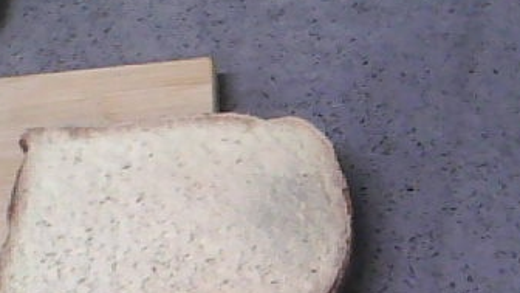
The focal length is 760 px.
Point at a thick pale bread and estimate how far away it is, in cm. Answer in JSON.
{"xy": [195, 234], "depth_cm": 29.6}
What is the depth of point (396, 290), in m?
0.308
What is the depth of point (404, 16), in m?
0.412
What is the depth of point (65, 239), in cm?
30.0
